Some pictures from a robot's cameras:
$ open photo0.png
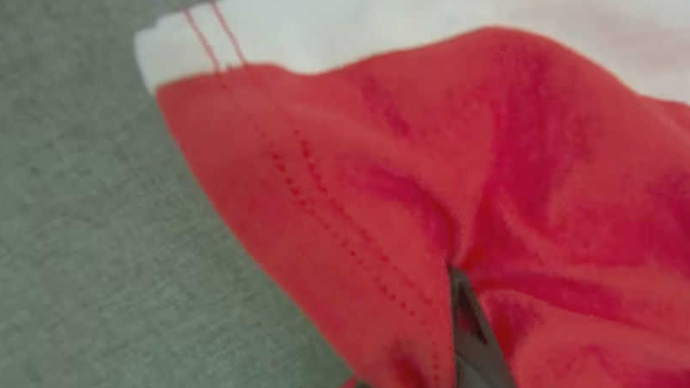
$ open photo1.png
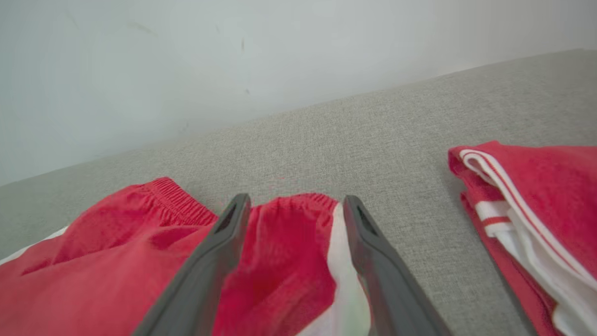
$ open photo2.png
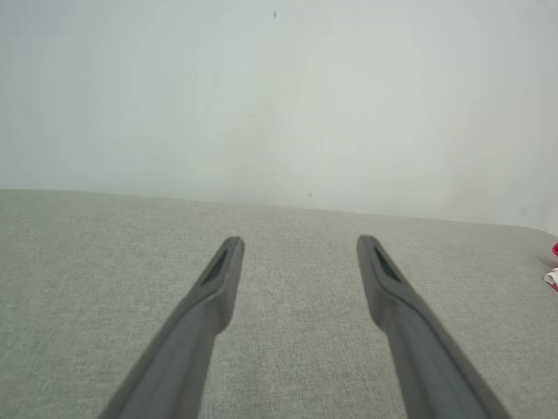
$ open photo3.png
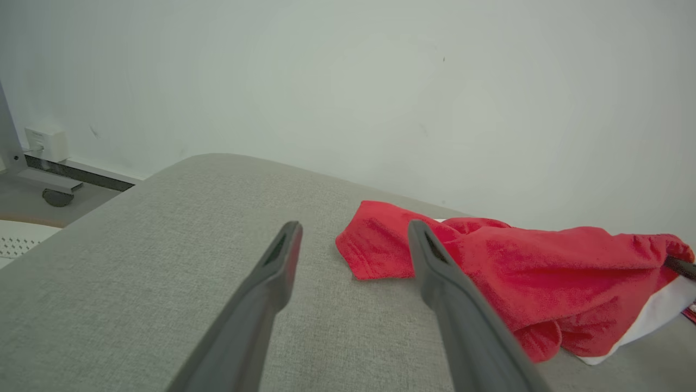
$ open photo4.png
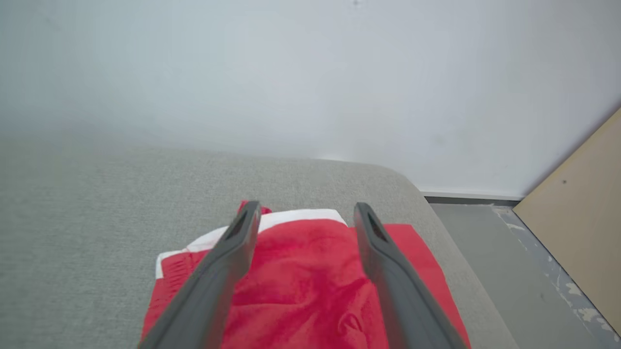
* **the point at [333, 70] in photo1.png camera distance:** 18.7 in
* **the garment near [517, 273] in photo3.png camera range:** 8.0 in
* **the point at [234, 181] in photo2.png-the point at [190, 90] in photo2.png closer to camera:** the point at [190, 90] in photo2.png
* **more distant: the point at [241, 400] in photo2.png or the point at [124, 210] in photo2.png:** the point at [124, 210] in photo2.png
